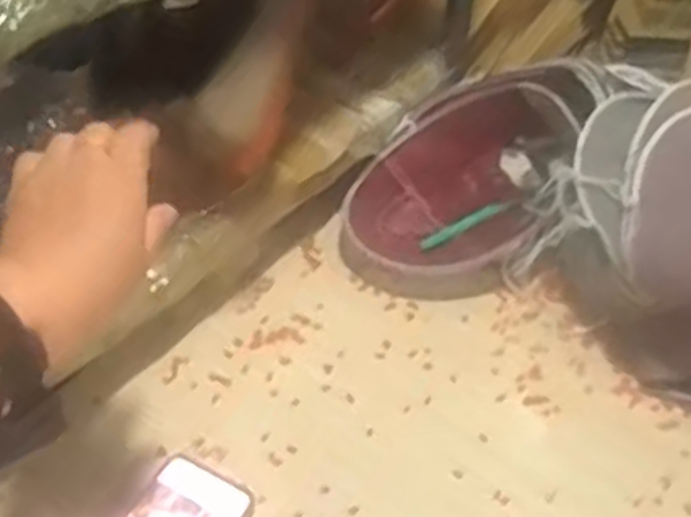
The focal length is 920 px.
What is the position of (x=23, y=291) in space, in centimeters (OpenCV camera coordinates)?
(-16.0, 1.6, 44.7)

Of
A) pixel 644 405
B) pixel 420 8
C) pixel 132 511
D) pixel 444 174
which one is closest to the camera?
pixel 132 511

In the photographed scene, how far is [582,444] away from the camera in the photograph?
740 mm

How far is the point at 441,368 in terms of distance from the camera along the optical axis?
0.790m

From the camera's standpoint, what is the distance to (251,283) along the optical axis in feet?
2.786

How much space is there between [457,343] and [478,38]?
0.410m

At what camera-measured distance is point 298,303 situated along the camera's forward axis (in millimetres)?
834

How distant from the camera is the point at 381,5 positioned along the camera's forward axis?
3.495 feet

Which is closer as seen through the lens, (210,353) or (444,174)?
(210,353)

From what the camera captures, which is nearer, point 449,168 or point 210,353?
point 210,353

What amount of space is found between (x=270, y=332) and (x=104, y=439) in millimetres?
176

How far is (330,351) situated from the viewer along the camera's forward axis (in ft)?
2.604

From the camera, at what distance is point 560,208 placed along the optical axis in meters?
0.822

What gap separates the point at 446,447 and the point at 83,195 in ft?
1.229

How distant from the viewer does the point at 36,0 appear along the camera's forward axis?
0.504 metres

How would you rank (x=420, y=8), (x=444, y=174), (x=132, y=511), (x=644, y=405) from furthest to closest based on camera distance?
(x=420, y=8) > (x=444, y=174) > (x=644, y=405) > (x=132, y=511)

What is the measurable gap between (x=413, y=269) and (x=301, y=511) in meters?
0.263

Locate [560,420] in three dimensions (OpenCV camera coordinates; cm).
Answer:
(17.0, 13.0, 75.7)

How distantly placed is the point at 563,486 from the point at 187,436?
291 millimetres

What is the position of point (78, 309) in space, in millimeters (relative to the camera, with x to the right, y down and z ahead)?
(-137, 26, 463)

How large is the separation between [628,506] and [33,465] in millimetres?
455

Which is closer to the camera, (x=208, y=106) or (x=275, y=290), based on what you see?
(x=208, y=106)

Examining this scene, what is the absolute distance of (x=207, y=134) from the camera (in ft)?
2.322
